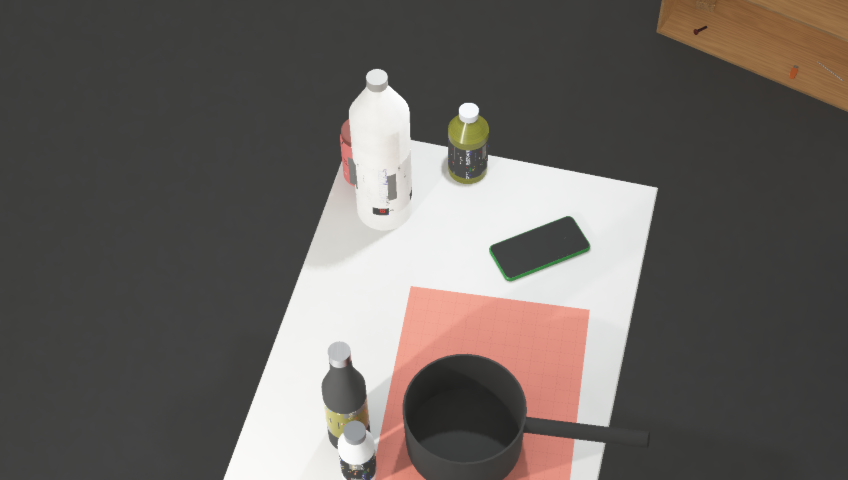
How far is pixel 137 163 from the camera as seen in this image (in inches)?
132.95

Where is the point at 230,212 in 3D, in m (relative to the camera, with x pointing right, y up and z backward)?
(-0.455, 0.065, -3.289)

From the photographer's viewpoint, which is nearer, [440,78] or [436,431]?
[436,431]

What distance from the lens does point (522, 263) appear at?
7.043 feet

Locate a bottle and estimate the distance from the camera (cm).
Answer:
(468,145), 216.4 cm

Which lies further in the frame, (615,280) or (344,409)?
(615,280)

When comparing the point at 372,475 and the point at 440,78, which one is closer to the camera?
the point at 372,475

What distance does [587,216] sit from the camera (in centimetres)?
220.6

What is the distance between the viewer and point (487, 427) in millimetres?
1992

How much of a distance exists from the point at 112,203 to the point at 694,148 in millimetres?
1399

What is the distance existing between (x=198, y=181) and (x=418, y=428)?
4.947ft

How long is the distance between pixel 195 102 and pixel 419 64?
570 mm

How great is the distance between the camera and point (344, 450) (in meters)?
1.87

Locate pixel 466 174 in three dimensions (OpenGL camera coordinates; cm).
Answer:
(6.8, 10.4, -222.5)

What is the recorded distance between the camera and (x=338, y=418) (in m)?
1.90

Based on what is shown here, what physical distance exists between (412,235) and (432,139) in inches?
48.85

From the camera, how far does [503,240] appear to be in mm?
2173

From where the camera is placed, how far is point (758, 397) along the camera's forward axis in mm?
2990
